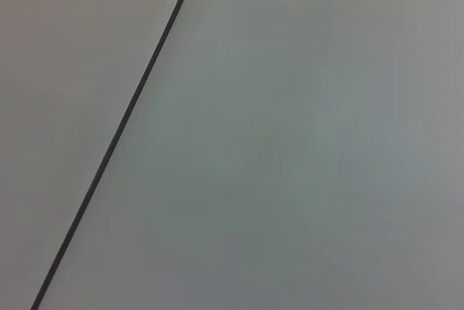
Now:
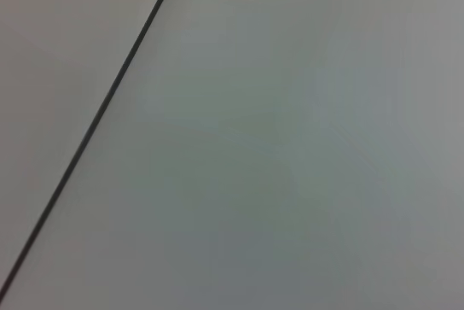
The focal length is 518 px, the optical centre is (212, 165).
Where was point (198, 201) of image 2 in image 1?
[208, 233]
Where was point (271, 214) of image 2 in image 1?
[279, 242]
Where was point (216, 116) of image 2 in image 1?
[221, 149]
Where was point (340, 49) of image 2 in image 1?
[338, 78]
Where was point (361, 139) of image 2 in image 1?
[362, 165]
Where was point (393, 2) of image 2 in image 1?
[387, 31]
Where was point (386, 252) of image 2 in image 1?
[393, 274]
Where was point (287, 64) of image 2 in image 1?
[287, 95]
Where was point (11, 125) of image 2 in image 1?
[26, 168]
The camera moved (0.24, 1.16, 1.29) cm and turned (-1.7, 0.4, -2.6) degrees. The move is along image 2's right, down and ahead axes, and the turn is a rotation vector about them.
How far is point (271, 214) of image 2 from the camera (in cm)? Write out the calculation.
Same point in image 1: (279, 242)
Lens distortion: small
Corrected for the turn = (279, 242) rotated by (1.7, -0.4, 2.6) degrees = (272, 229)
Disparity in y = 229 - 214 = 15 px
Pixels from centre = 229 - 165 = 64 px
Depth = (focal length * move down - pixels from centre * move ahead) / disparity = (518 * 1.16 - 64 * 1.29) / 15 = (600.88 - 82.56) / 15 = 518.32 / 15 = 34.6 cm
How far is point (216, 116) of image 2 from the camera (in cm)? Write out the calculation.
Same point in image 1: (221, 149)
Lens distortion: small
Corrected for the turn = (221, 149) rotated by (1.7, -0.4, 2.6) degrees = (218, 134)
Disparity in y = 134 - 116 = 18 px
Pixels from centre = 134 - 165 = -31 px
Depth = (focal length * move down - pixels from centre * move ahead) / disparity = (518 * 1.16 - (-31) * 1.29) / 18 = (600.88 - (-39.99)) / 18 = 640.87 / 18 = 35.6 cm
